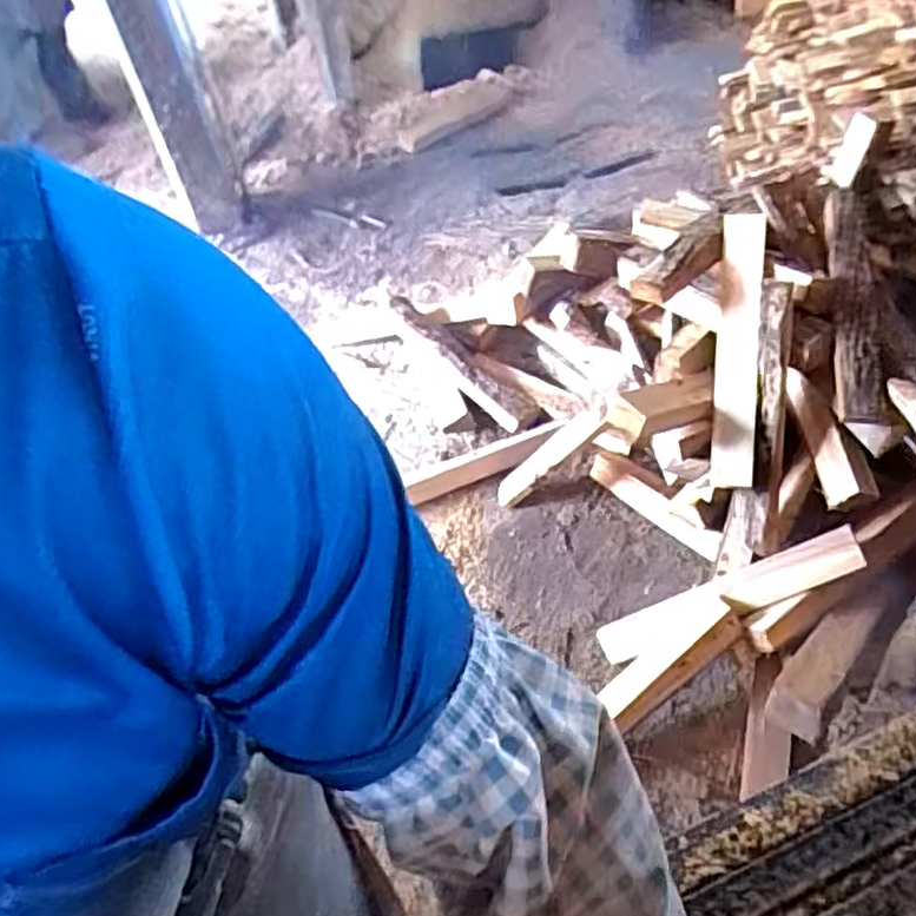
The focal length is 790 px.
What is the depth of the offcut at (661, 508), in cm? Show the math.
Edge pixels: (593, 457), (719, 547)
Actual span: about 35.1 cm
Apparent span = sqrt((719 - 593)^2 + (547 - 457)^2) = 155 px
Depth = focal length * actual span / apparent span = 790 * 35.1 / 155 = 178.9 cm
